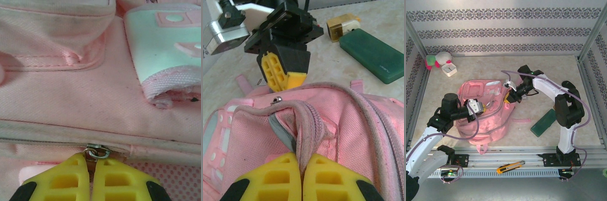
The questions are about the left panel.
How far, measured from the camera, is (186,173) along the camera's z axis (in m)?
0.102

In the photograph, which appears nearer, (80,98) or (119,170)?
(119,170)

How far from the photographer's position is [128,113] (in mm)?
95

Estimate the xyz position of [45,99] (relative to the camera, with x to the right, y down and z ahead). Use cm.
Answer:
(-3.1, 0.0, 9.1)

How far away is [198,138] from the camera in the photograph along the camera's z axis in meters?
0.094

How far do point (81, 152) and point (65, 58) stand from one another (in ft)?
0.186

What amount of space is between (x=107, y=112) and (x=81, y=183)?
0.140ft

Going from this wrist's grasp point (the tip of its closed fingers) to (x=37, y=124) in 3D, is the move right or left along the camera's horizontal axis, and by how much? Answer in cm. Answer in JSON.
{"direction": "left", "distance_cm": 2.8}

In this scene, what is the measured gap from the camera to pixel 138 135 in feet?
0.306

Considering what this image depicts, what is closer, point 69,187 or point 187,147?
point 69,187

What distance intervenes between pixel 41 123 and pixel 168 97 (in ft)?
0.241

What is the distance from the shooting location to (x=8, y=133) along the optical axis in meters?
0.084

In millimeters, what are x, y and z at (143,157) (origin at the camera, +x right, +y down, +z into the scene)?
(24, 32, 93)

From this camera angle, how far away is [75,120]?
3.62 inches

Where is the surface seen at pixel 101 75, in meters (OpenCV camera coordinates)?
(0.000, -0.016, 0.103)

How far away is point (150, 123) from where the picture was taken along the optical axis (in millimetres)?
94

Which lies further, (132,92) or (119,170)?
(132,92)

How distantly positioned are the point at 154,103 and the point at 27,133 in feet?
0.240

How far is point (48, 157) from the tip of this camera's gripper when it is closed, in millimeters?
25

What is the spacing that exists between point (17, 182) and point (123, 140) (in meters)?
0.076

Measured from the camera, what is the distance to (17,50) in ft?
0.298

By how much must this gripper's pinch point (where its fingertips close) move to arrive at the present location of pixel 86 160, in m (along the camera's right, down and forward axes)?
(-0.001, -0.005, -0.007)

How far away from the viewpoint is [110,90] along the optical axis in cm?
9.9
